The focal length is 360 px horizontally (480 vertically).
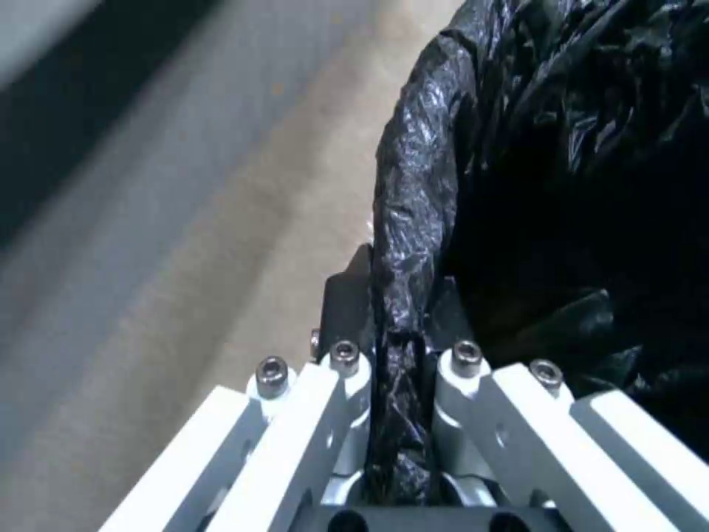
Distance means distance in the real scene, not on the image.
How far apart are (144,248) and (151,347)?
8.0cm

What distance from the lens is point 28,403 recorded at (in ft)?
1.043

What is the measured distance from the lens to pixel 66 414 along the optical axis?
0.348 meters

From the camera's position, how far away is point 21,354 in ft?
0.966

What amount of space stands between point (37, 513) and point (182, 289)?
0.642ft

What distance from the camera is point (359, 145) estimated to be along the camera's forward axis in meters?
0.496

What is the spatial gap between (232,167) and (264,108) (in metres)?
0.071

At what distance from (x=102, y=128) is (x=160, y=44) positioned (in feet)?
0.222

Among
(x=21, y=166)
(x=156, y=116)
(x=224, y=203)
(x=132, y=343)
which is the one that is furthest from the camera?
(x=224, y=203)

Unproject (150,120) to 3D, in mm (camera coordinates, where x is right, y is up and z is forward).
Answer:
(-181, 97, 315)

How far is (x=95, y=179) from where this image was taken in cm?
29.0

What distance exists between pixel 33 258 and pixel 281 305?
21.4cm

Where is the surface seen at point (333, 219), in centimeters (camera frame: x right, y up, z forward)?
(-2.8, 4.4, 45.0)

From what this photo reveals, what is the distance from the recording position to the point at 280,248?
1.422 feet

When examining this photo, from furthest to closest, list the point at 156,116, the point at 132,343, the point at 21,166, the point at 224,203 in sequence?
the point at 224,203 > the point at 132,343 > the point at 156,116 > the point at 21,166

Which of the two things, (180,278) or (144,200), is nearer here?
(144,200)

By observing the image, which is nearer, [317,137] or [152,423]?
[152,423]

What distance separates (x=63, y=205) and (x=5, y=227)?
0.038 meters

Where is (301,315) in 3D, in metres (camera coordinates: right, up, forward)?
(-0.060, -0.040, 0.403)

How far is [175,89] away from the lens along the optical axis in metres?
0.325

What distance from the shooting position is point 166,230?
40.1 cm

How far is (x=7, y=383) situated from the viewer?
295 millimetres
